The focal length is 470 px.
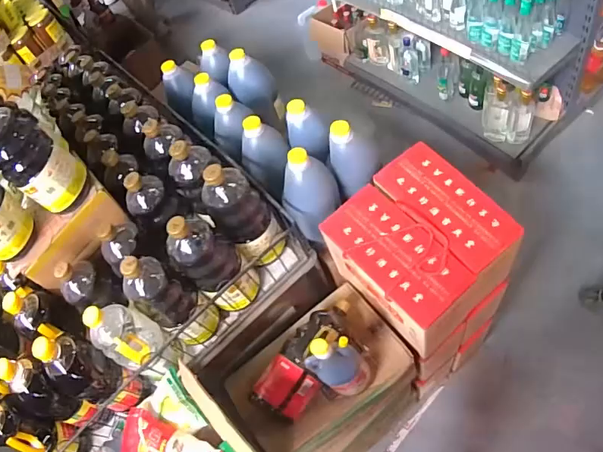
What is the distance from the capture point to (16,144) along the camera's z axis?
0.710m

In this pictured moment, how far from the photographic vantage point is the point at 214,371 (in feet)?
3.284

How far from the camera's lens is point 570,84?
1678 millimetres

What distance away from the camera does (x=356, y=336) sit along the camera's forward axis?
1026 mm

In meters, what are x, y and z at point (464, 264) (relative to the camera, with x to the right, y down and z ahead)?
(0.299, 0.067, 0.827)

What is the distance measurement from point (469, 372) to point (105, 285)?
1289 mm

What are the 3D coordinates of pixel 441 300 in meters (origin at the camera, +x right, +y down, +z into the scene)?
(0.251, 0.131, 0.808)

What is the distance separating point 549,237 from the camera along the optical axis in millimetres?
1743

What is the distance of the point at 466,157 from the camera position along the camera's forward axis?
2.039 metres

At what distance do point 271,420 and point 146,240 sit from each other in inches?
18.44

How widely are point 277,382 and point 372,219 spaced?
1.250ft

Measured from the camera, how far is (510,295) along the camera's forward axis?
5.511 ft

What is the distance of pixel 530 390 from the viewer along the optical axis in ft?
4.908

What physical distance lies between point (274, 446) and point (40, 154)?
76.2cm

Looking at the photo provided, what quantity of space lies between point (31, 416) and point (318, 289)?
0.720 meters

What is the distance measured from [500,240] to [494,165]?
1.165 m

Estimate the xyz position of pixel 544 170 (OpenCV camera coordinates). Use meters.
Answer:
(1.061, -0.275, 1.872)

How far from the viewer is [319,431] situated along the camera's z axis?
92.6 centimetres
